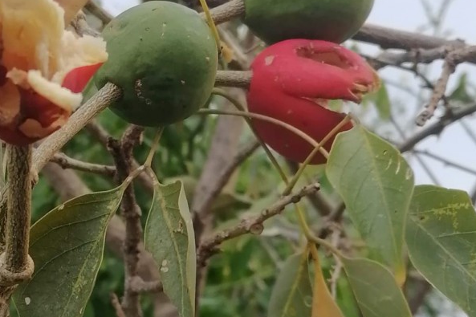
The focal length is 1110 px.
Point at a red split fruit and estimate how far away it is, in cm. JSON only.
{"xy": [305, 95], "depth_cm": 41.2}
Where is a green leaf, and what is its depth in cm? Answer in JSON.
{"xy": [64, 270], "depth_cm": 36.7}
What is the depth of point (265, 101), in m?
0.420
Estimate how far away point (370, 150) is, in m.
0.377
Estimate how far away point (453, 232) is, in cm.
39.5
